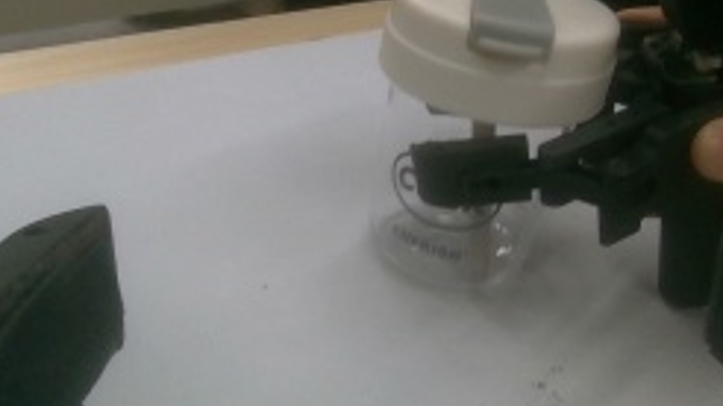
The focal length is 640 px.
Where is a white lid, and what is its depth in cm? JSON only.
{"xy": [506, 63], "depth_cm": 19.8}
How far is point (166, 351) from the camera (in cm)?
22.2
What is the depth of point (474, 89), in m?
0.20
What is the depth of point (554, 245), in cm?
30.5
